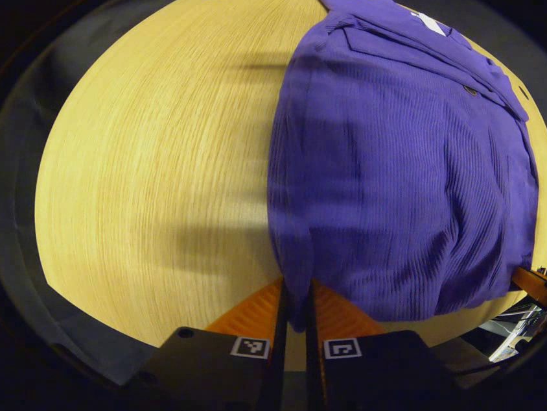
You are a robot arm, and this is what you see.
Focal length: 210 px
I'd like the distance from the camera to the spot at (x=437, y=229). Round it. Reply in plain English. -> The estimated depth of the spot at (x=437, y=229) from the camera is 12 centimetres.
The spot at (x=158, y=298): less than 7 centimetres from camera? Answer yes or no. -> no
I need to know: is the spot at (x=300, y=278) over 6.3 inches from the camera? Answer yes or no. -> no
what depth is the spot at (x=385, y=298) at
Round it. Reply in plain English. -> The spot at (x=385, y=298) lies at roughly 12 centimetres from the camera.
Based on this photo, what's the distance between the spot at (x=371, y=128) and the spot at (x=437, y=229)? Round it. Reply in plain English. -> A string stretched from the spot at (x=371, y=128) to the spot at (x=437, y=229) would measure 10 centimetres.
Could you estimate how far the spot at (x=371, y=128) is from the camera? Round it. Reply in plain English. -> In this image, the depth of the spot at (x=371, y=128) is roughly 13 centimetres.
